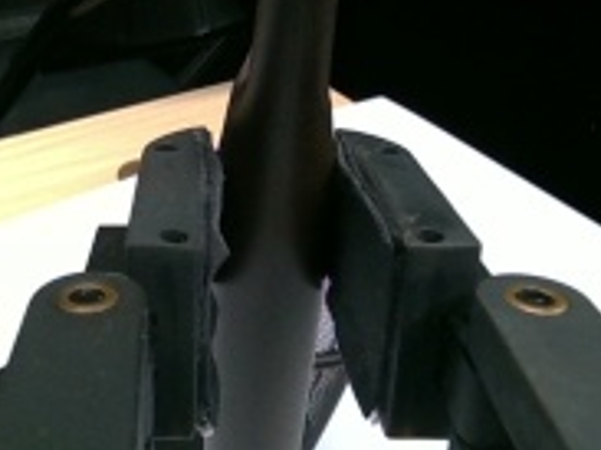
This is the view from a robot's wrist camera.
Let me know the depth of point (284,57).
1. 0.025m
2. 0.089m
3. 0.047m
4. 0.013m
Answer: 2
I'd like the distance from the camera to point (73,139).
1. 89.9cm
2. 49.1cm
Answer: 2
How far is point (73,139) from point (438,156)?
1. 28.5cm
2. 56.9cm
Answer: 1
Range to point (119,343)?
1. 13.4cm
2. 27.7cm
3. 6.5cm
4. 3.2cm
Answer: 3
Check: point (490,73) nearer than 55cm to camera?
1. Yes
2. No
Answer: 2
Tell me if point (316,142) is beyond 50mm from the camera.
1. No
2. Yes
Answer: 2
